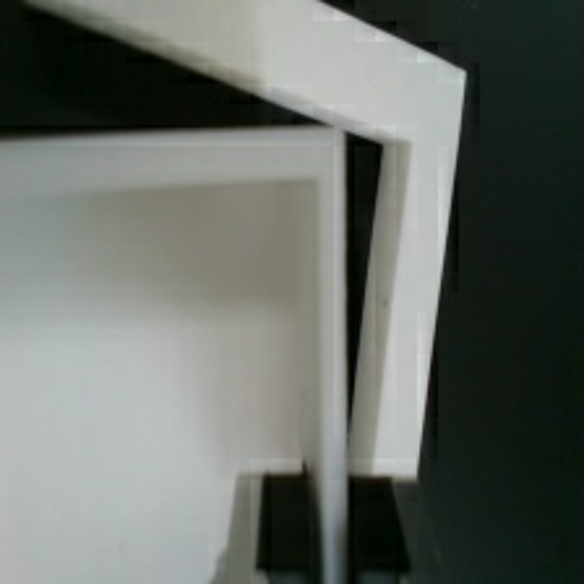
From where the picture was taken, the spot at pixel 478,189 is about 8 inches away.
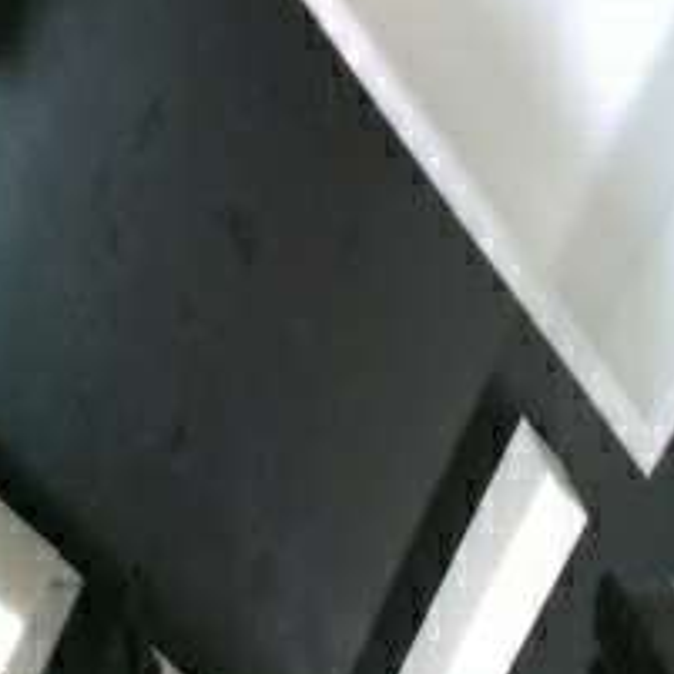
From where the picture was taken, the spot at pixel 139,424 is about 9 inches away.
